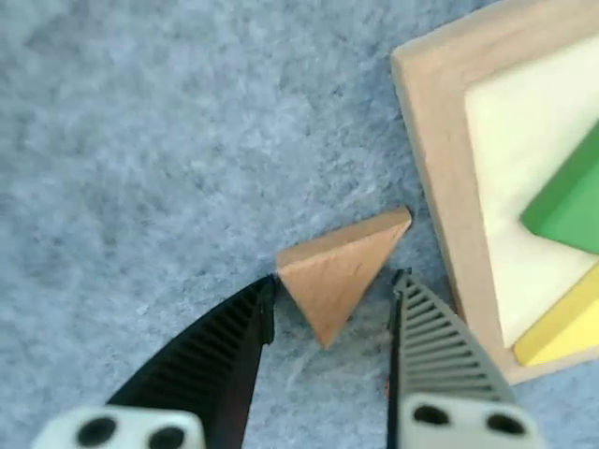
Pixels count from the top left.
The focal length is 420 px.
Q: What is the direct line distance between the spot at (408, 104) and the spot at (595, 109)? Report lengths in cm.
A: 4.5 centimetres
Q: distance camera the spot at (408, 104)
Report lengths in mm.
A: 83 millimetres
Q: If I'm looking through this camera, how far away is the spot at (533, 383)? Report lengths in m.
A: 0.160 metres
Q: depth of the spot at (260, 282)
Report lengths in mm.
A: 113 millimetres
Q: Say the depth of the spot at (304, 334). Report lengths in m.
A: 0.131 metres
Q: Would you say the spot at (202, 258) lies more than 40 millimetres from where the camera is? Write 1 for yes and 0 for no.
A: 1
